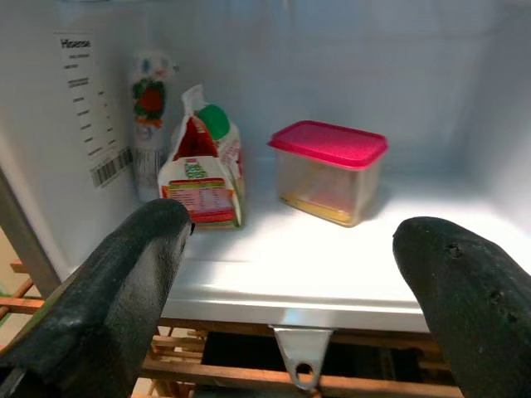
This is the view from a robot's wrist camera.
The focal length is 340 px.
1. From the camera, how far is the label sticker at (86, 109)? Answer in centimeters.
Somewhere near 26.0 cm.
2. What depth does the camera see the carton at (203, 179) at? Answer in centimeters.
It's about 27.8 cm away.
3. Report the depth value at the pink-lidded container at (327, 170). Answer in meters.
About 0.276 m from the camera.
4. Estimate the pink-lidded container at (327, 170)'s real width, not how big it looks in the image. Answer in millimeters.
My estimate is 91 mm.
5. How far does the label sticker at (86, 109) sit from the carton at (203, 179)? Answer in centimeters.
My estimate is 10.5 cm.
